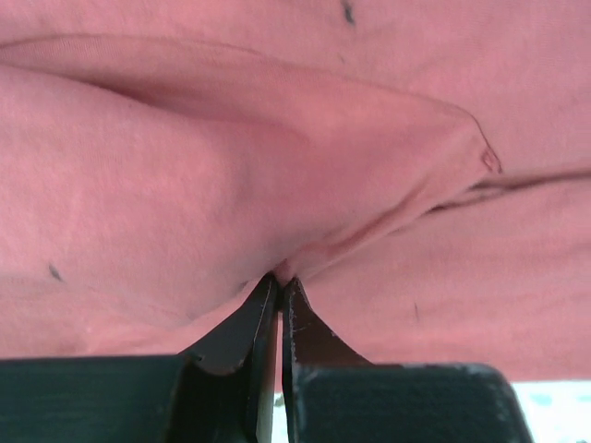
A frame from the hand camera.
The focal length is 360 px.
Prompt: Say the depth of the spot at pixel (20, 394). (Unit: cm)
Response: 3.1cm

Prompt: 8cm — is the spot at pixel (114, 83) closer than that to the camera? True or false?
Response: false

Prompt: Tell me the distance from the camera to the spot at pixel (302, 166). (Unit: cm)
Response: 13.7cm

Prompt: Along the viewing direction, how far away is the spot at pixel (52, 92) in cm?
Response: 11.9cm

Prompt: What's the depth to the spot at pixel (32, 259) in cm?
Response: 12.6cm

Prompt: Tell me the distance from the camera to the spot at pixel (241, 87). (Unit: cm)
Response: 12.5cm

